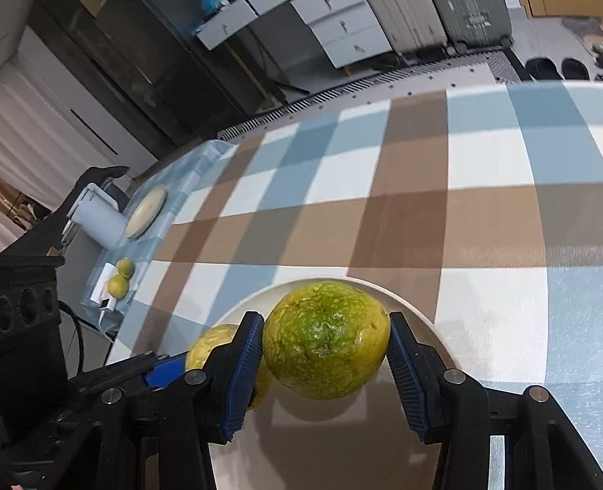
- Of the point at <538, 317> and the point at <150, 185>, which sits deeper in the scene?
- The point at <150, 185>, it's more distant.
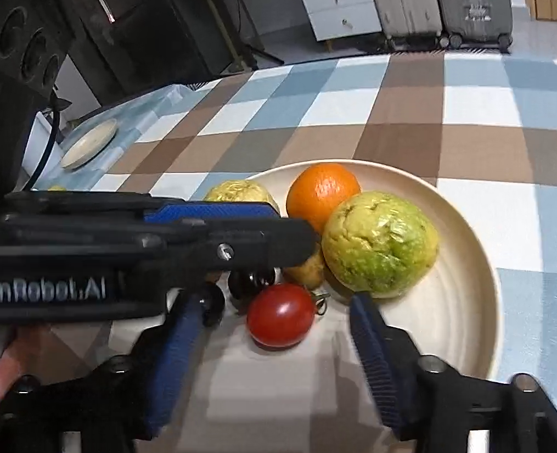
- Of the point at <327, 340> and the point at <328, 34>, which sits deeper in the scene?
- The point at <328, 34>, it's more distant.
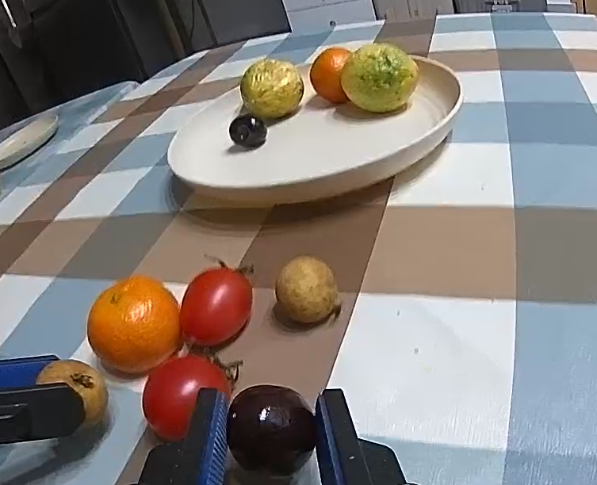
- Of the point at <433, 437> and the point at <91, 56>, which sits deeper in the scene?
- The point at <91, 56>, it's more distant.
